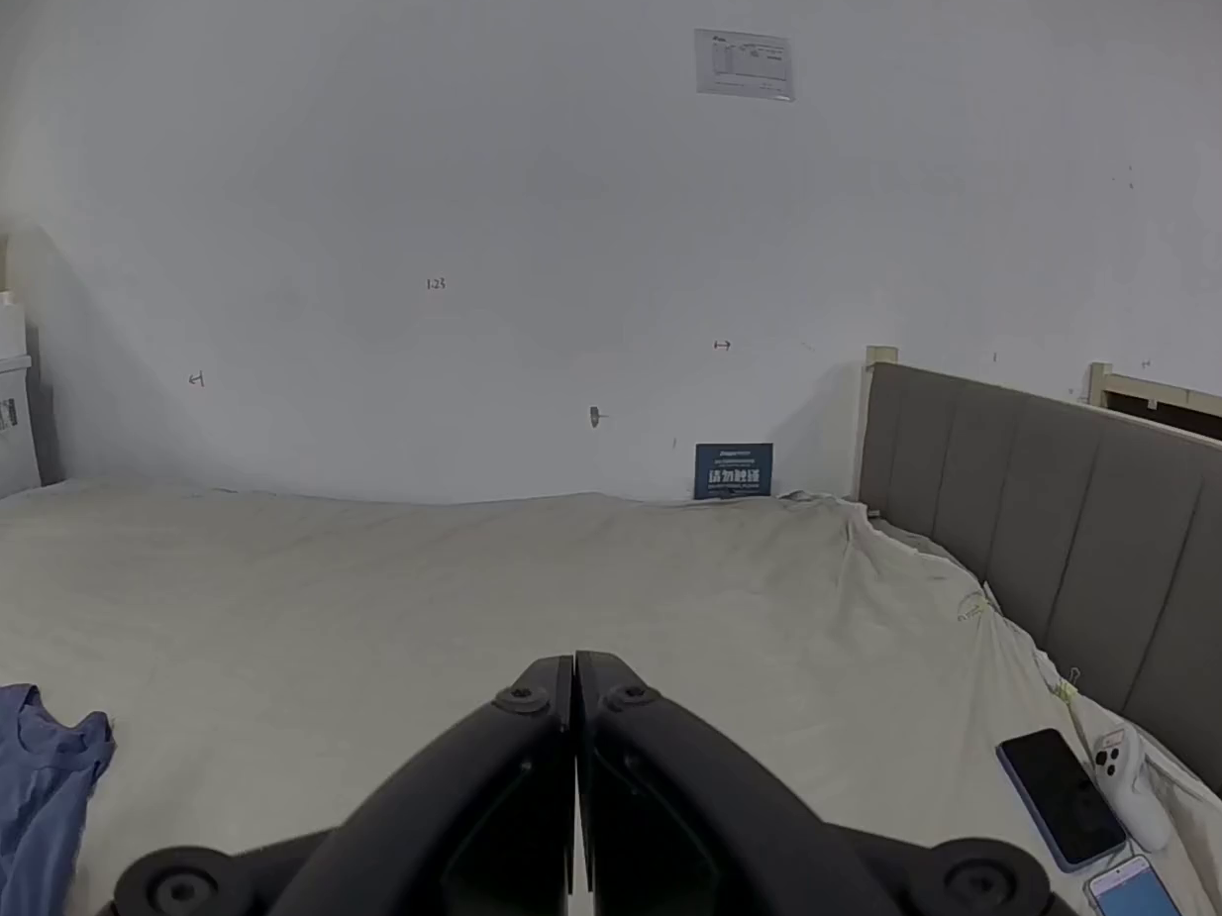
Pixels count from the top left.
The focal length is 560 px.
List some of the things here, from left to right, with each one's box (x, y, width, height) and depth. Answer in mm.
- dark blue box: [694, 443, 78, 56]; 1228 mm
- white paper sign: [696, 29, 97, 72]; 1063 mm

